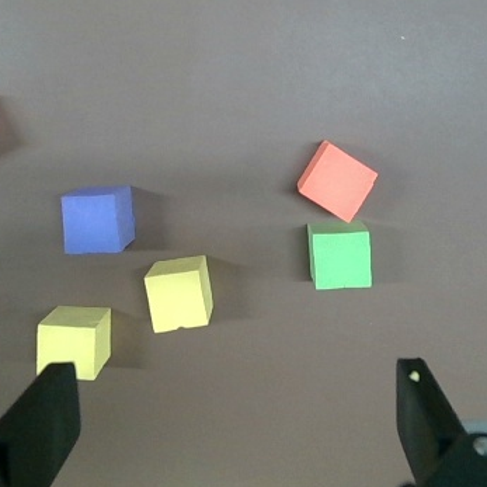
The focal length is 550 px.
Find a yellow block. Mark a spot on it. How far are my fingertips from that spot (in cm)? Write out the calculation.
Where the fingertips would meet: at (238, 366), depth ~ 16.4 cm
Yellow block: at (72, 334), depth ~ 58.1 cm
Forward = object depth - fingertip depth = 58.1 - 16.4 = 41.7 cm
Right of the fingertips ~ -20.6 cm
Down from the fingertips ~ 11.8 cm
Total distance = sqrt(forward**2 + right**2 + down**2) = sqrt(41.7**2 + (-20.6)**2 + 11.8**2) = 48.0 cm
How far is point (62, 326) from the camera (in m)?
0.585
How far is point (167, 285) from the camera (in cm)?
57.3
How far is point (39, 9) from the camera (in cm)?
59.5
